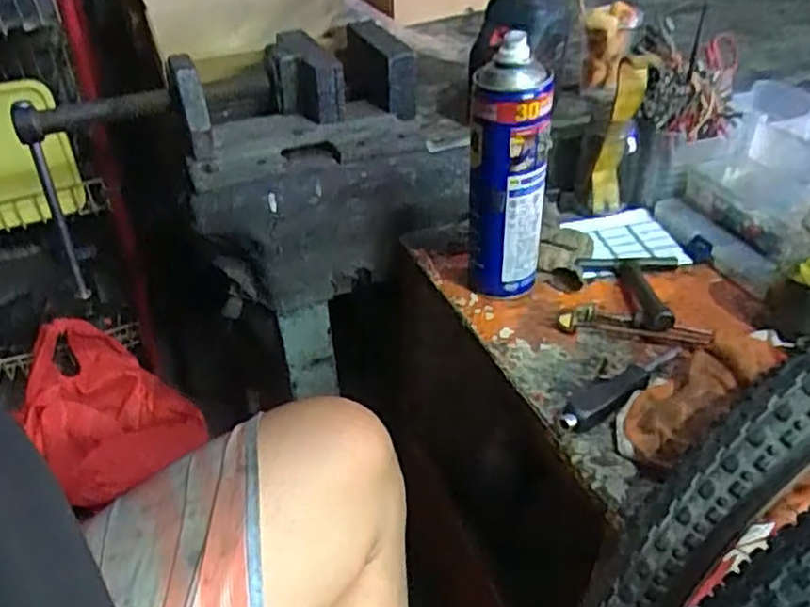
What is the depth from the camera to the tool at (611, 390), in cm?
56.9
